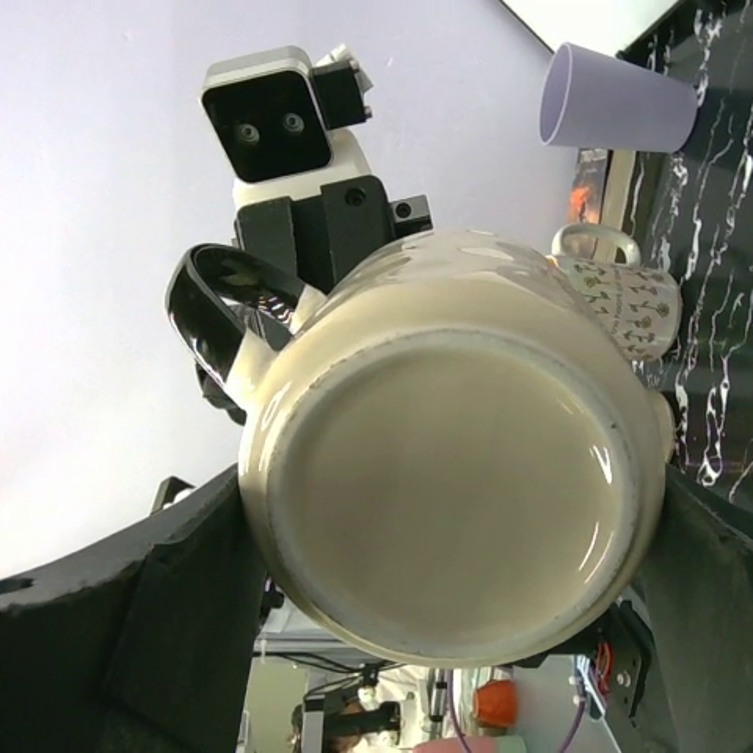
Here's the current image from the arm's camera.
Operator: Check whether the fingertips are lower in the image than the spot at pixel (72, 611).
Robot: No.
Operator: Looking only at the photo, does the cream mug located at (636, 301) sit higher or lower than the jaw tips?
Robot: In the photo, the cream mug located at (636, 301) appears higher than the jaw tips.
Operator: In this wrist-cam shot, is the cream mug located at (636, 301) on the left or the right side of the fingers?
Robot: Confirmed: right.
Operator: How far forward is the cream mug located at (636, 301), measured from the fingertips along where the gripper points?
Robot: Approximately 12.4 inches.
